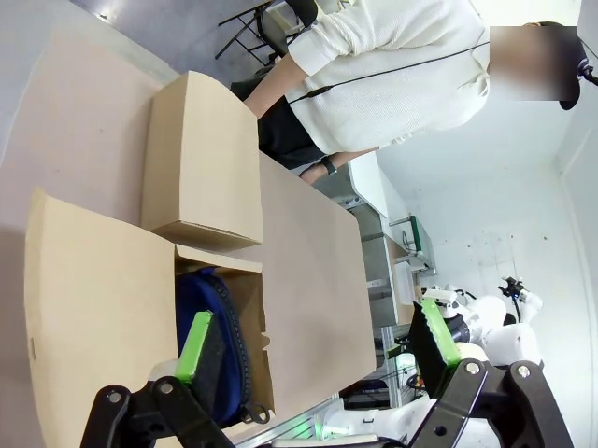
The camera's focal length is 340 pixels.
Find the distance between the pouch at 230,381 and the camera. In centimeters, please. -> 40.4 cm.
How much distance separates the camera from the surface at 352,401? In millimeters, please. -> 2471 mm.
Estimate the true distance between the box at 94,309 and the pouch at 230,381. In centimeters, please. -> 22.3 cm.
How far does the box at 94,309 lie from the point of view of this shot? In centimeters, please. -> 24.2 cm.
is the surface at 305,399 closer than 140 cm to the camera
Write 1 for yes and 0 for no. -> 1
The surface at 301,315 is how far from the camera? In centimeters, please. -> 77.7 cm.
